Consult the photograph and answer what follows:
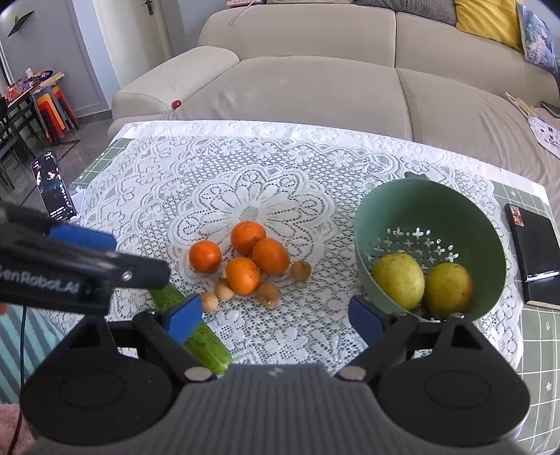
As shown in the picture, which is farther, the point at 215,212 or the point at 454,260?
the point at 215,212

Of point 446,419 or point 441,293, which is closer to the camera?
point 446,419

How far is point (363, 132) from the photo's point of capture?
531 millimetres

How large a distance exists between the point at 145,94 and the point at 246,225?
2.516ft

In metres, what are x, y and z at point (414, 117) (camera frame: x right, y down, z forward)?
(0.386, -0.330, 0.604)

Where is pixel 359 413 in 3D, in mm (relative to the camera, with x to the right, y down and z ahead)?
(17, 35, 41)

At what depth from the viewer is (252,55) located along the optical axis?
1.071m

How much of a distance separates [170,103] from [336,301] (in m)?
0.846

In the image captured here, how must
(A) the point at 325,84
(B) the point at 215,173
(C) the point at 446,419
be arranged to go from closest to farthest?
(C) the point at 446,419, (B) the point at 215,173, (A) the point at 325,84

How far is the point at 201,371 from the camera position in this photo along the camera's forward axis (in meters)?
0.057

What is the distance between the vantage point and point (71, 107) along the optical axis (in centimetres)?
189.5

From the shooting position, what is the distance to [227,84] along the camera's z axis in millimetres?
783

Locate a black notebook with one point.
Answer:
(535, 259)

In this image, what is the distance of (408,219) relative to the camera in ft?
1.124

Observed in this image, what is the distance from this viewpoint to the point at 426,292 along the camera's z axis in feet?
0.875

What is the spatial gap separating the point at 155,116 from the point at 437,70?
1181mm

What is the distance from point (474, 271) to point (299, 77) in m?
0.780

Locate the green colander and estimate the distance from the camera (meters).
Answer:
[496,245], 0.239 meters

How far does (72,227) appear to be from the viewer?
148mm
